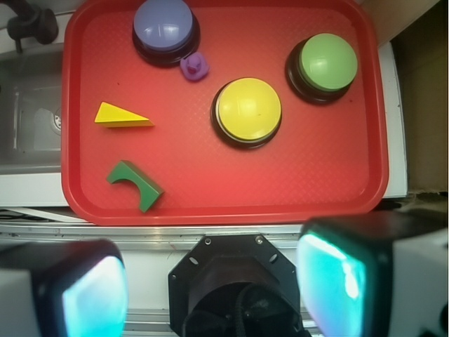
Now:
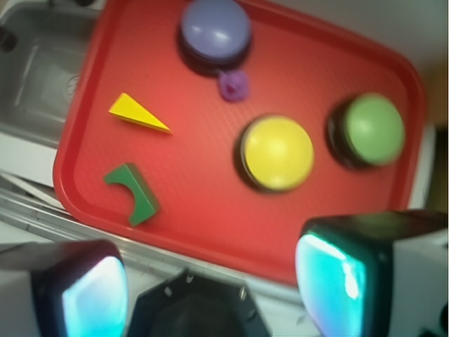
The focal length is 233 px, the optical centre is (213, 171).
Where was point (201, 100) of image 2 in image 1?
[170, 88]
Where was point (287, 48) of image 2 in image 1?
[231, 21]
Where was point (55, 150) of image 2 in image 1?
[59, 173]
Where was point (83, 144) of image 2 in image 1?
[82, 159]
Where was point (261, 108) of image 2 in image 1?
[224, 78]
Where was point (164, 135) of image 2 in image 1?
[148, 129]
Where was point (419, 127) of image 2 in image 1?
[372, 48]
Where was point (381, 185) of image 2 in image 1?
[355, 111]
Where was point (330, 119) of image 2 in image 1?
[288, 68]
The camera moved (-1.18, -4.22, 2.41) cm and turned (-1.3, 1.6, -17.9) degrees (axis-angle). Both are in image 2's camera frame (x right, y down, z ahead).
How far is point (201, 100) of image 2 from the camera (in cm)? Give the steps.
Match in image 1: (170, 88)
Lens distortion: small
With the camera's turn undone = (170, 88) rotated by (1.3, -1.6, 17.9) degrees = (192, 71)
Disparity in y = 71 - 100 = -29 px
Pixels from centre = 71 - 171 = -100 px
Depth = (focal length * move down - pixels from centre * move ahead) / disparity = (233 * (-4.22) - (-100) * 2.41) / (-29) = (-983.26 - (-241)) / (-29) = -742.26 / (-29) = 25.6 cm
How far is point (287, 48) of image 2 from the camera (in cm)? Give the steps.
Match in image 1: (231, 21)
Lens distortion: too large to triangulate
Depth by eye ≈ 26.5 cm
